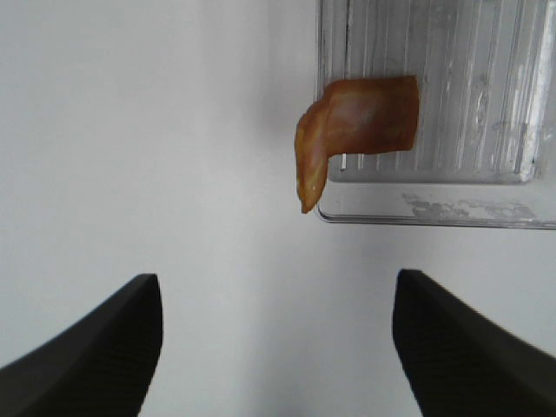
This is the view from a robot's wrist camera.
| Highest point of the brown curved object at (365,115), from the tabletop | 9 cm. |
